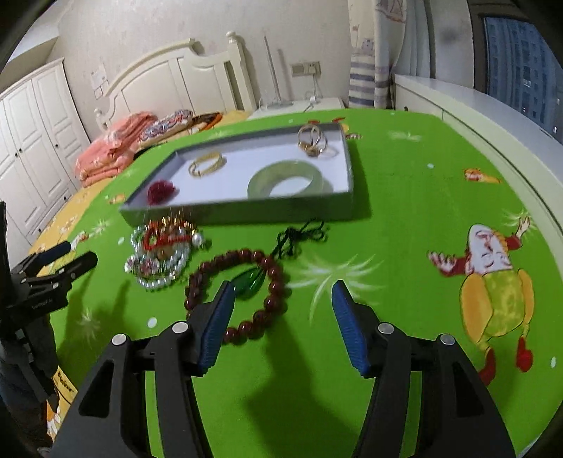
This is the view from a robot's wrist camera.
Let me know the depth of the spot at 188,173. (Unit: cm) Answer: 32.0cm
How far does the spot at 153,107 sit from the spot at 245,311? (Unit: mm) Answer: 1772mm
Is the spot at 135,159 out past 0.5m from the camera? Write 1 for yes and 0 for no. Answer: 1
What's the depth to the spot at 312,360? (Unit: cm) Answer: 11.3cm
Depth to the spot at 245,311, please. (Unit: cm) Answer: 14.5cm
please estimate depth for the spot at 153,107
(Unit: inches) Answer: 48.7in
